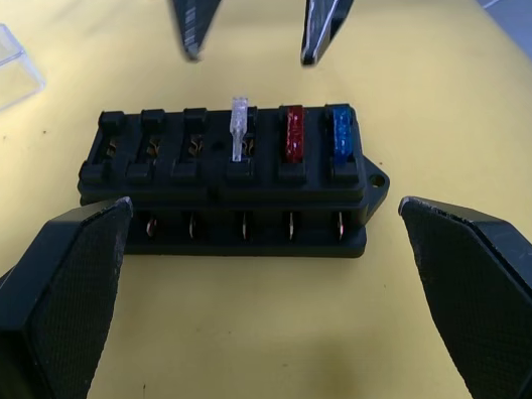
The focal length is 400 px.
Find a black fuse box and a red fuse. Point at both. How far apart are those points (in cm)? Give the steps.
Black fuse box: at (301, 193), depth ≈ 12.1 cm
Red fuse: at (294, 144), depth ≈ 12.5 cm
Gap in the image plane ≈ 1.5 cm
Depth gap = 12.5 − 12.1 = 0.4 cm
Straight-line distance = √(gap in the image plane² + depth gap²) = √(1.5² + 0.4²) = 1.6 cm
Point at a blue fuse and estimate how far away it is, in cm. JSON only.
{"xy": [342, 113], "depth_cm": 13.1}
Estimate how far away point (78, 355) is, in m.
0.070
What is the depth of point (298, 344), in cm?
11.7
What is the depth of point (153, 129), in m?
0.143
